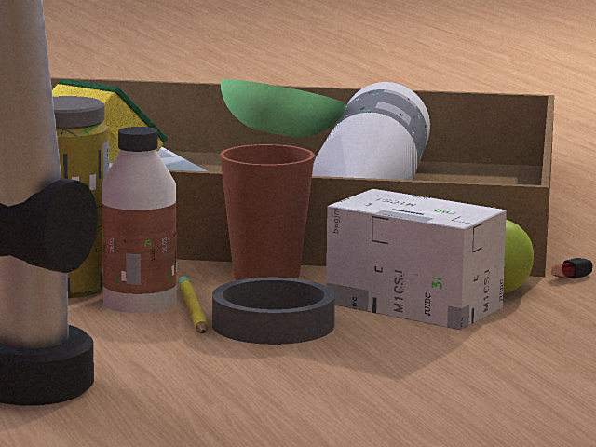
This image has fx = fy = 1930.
camera depth of the surface at (120, 168) (m) ... 1.5
the plug at (573, 268) depth (from camera) (m) ... 1.6
sensor-to-surface at (175, 50) distance (m) ... 2.6
3D dist the bottle at (139, 226) to the plug at (573, 268) (m) ... 0.4
the bottle at (139, 226)-to-bowl at (280, 108) depth gap (m) ... 0.3
distance from camera to the surface at (99, 254) (m) ... 1.5
which nearer the surface at (572, 321) or the surface at (352, 56) ... surface at (572, 321)
